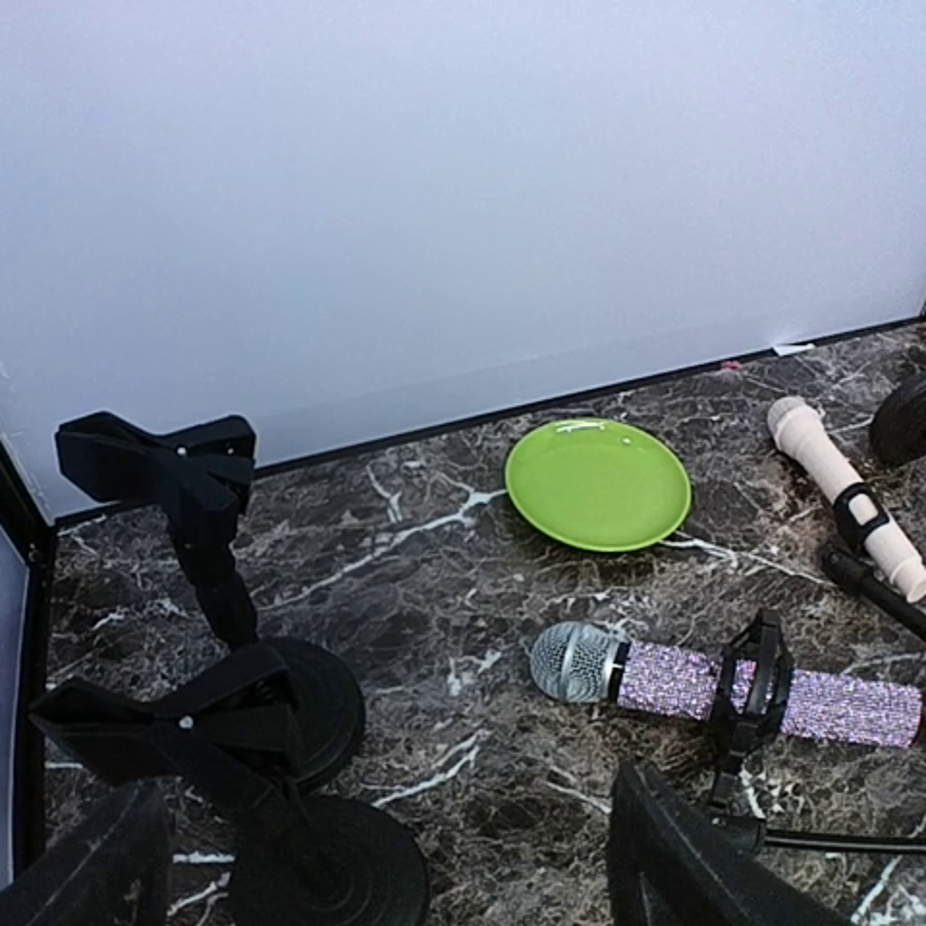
From the camera's view, to sweep the purple glitter microphone away from the gripper, do you sweep to the right? Answer in JSON.
Answer:
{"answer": "yes"}
Want the stand at (x=193, y=471) closer to the image centre? Push it from which side, right or left? Answer in JSON.
Answer:
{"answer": "left"}
